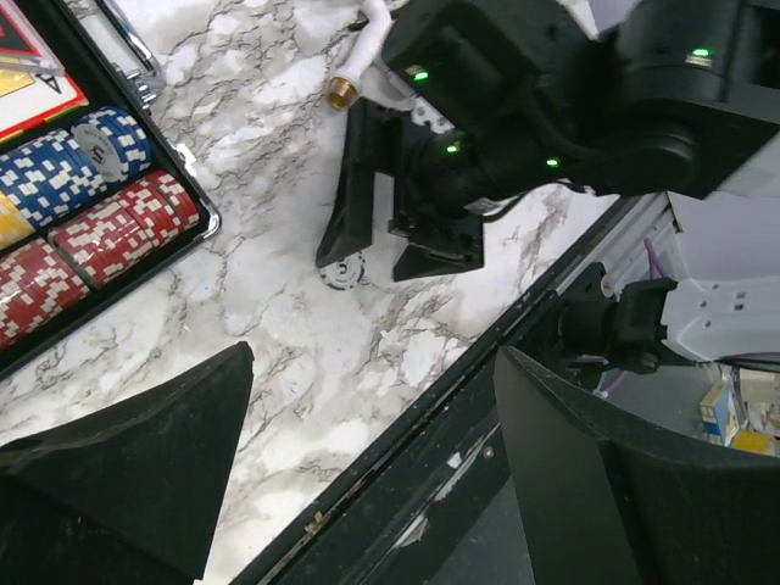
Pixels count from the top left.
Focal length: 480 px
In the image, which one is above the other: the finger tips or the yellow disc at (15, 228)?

The yellow disc at (15, 228)

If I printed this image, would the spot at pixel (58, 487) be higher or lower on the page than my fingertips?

Lower

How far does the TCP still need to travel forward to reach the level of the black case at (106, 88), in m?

Approx. 0.19 meters

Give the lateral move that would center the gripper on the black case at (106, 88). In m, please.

0.16 meters to the left

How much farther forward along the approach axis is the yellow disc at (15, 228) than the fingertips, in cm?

Approx. 11 centimeters

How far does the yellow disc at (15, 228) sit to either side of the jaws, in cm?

19 centimeters to the left

